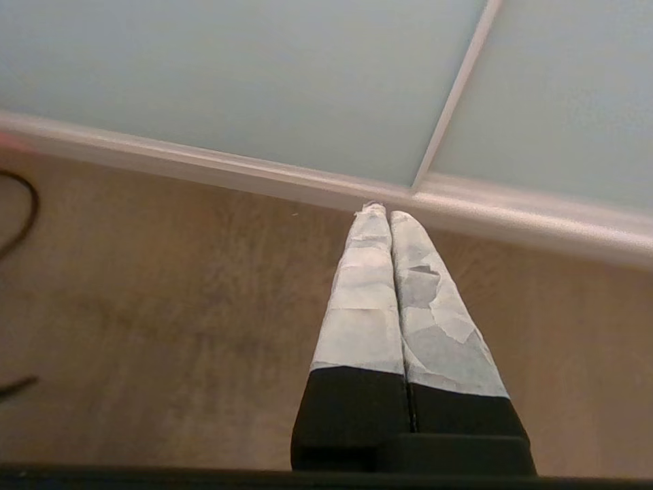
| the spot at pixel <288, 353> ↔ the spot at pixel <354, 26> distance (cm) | 47.8 |
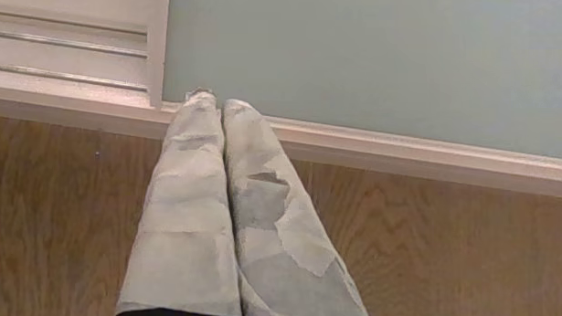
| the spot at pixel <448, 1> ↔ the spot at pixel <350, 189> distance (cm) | 34.1 |
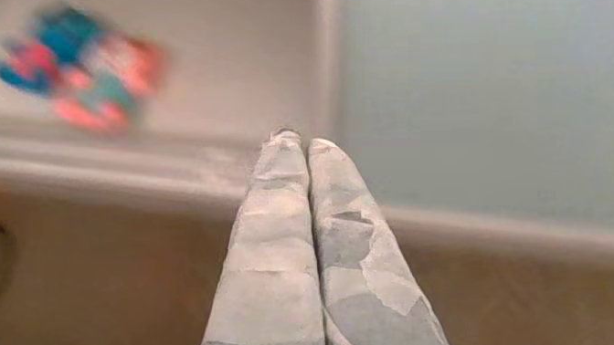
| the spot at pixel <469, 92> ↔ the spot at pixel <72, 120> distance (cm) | 59.3 |
